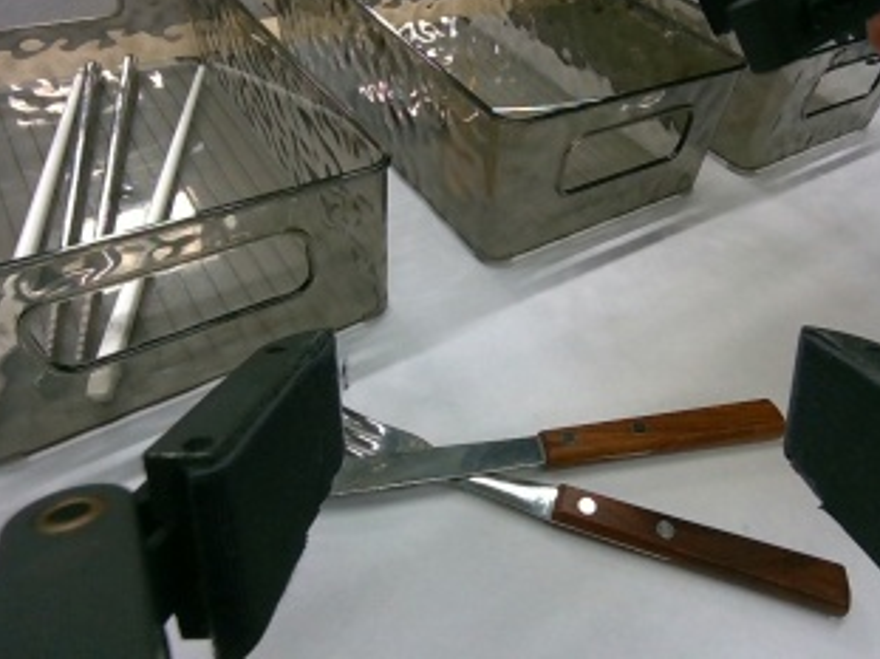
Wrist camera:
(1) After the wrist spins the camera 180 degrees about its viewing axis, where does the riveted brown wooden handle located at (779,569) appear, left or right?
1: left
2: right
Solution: 1
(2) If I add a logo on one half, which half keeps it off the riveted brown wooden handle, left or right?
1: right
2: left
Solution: 2
